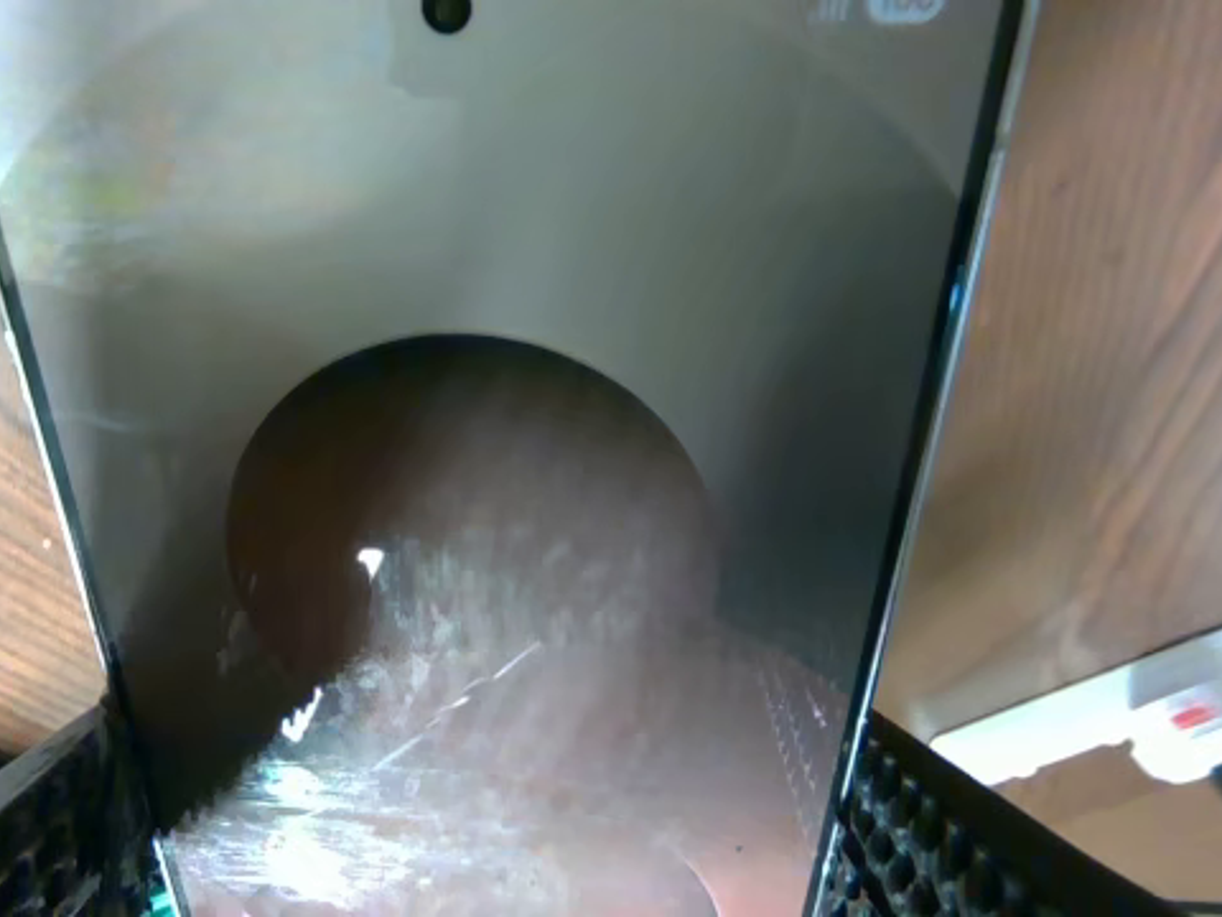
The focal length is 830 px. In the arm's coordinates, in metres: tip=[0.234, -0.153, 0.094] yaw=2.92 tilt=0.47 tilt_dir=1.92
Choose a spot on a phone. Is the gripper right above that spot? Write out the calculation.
Phone: at (487, 276)
Spot straight below the gripper: (499, 752)
Error right in the picture: about 0.003 m
Error up in the picture: about 0.053 m
Picture right, in the arm's axes = (cos(yaw), sin(yaw)) = (cos(2.92), sin(2.92)) = (-0.976, 0.220)
Picture up, in the arm's axes = (-sin(yaw), cos(yaw)) = (-0.220, -0.976)
Move = error right * picture right + error up * picture up = 0.003 * (-0.976, 0.220) + 0.053 * (-0.220, -0.976) = (-0.015, -0.051) m
Target = tip + move = (0.234, -0.153) + (-0.015, -0.051) = (0.219, -0.204) m
Distance to move = sqrt((-0.015)^2 + (-0.051)^2) = 0.053 m
Lined up (within 0.02 m)? 0.053 >= 0.02, so no
